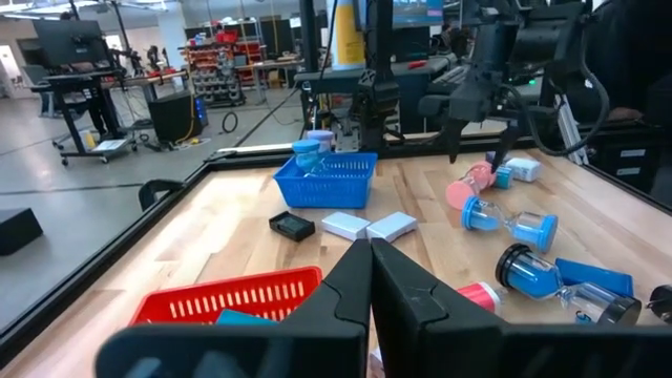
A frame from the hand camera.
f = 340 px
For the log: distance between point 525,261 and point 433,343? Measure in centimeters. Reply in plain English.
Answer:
The direct distance between point 525,261 and point 433,343 works out to 31.4 cm.
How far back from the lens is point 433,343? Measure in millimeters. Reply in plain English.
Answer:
From where the picture was taken, point 433,343 is about 54 mm away.
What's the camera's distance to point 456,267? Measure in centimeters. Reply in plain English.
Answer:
The distance from the camera to point 456,267 is 37.8 cm.
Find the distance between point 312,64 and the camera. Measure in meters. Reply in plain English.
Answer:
The camera sees point 312,64 at a depth of 1.090 m.
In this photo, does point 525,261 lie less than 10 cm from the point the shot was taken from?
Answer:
no
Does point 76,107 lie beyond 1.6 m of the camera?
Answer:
yes
